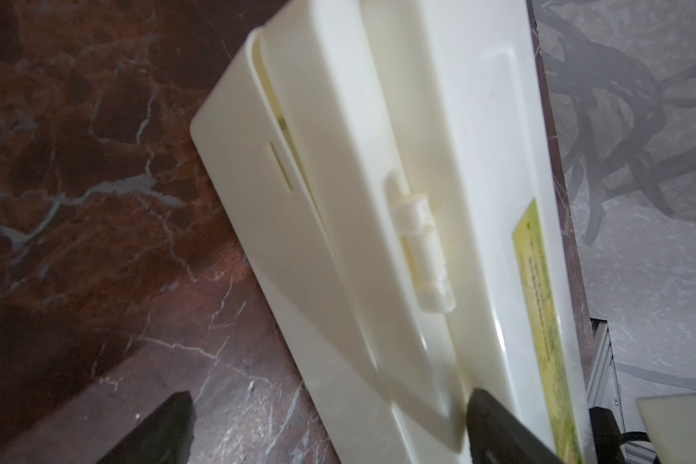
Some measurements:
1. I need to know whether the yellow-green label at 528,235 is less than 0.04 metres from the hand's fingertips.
No.
